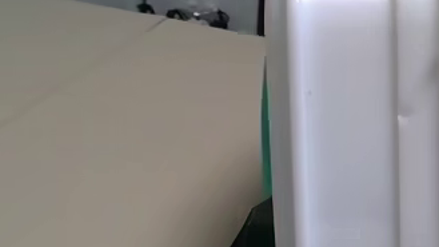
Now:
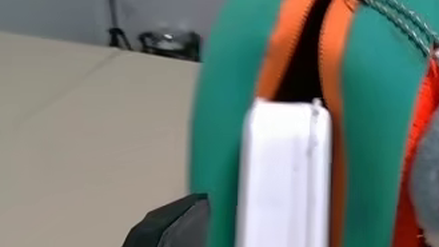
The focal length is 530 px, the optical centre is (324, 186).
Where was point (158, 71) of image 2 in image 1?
[201, 37]
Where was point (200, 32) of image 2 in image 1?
[227, 10]
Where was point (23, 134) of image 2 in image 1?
[80, 87]
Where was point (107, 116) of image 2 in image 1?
[156, 76]
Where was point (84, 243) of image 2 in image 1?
[143, 185]
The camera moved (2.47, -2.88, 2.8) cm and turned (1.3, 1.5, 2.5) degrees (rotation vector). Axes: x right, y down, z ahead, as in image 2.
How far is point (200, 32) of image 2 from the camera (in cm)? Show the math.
Same point in image 1: (227, 10)
Lens distortion: small
Without the rotation = (227, 10) rotated by (-1.3, -1.5, -2.5) degrees = (206, 27)
Disparity in x = 206 - 200 = 6 px, too small to triangulate
Estimated depth ≈ 240.8 cm
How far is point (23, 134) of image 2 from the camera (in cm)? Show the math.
Same point in image 1: (80, 87)
Lens distortion: small
Without the rotation = (80, 87) rotated by (-1.3, -1.5, -2.5) degrees = (60, 109)
Disparity in x = 60 - 23 = 37 px
Pixels from centre = 60 - 324 = -264 px
Depth = (focal length × move right - pixels from centre × move ahead) / disparity = (530 × 2.47 - (-264) × 2.8) / 37 = (1309.1 - (-739.2)) / 37 = 2048.3 / 37 = 55.4 cm
